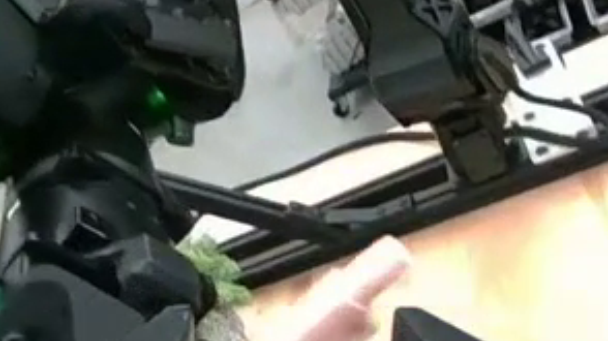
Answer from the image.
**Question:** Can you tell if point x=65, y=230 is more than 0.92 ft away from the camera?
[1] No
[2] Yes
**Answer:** [1] No

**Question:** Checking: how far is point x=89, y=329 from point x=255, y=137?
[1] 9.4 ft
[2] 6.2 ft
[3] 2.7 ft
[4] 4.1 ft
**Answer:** [1] 9.4 ft

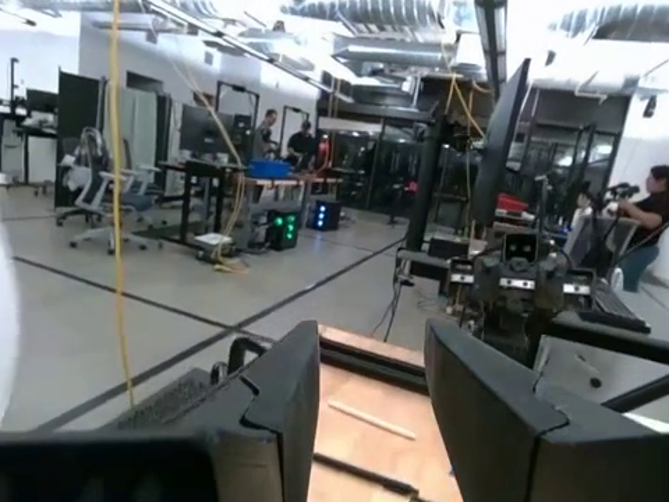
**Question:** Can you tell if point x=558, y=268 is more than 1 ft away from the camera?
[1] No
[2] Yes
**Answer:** [2] Yes

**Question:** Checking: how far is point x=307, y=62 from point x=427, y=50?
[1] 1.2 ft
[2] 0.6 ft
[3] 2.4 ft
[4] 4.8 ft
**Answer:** [4] 4.8 ft

